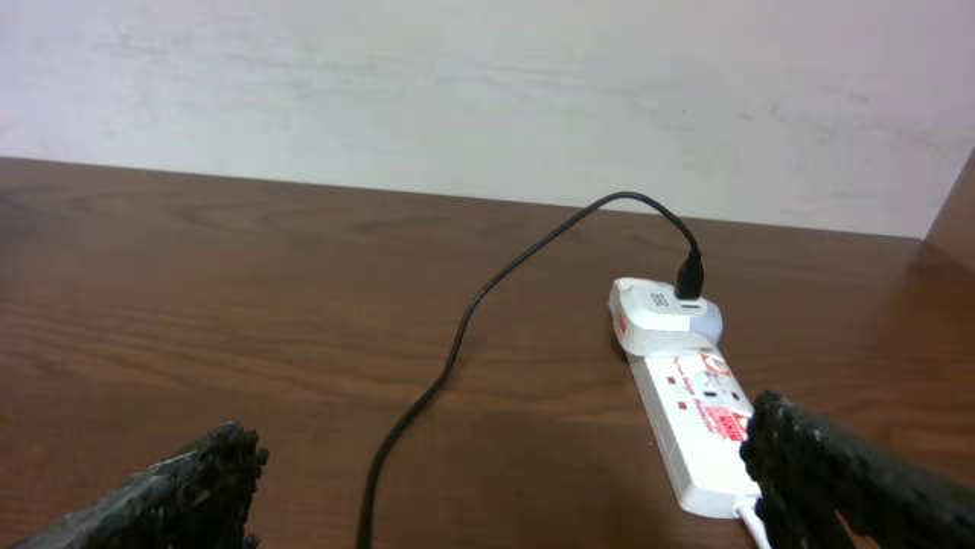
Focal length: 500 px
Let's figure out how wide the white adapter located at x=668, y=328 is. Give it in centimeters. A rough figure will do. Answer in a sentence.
Side to side, the width of the white adapter located at x=668, y=328 is about 6 centimeters.
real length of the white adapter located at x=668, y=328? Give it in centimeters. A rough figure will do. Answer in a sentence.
Taking its longest dimension, the white adapter located at x=668, y=328 measures about 16 centimeters.
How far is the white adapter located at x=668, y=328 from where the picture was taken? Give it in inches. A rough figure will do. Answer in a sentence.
In camera coordinates, the white adapter located at x=668, y=328 has a depth of 13 inches.
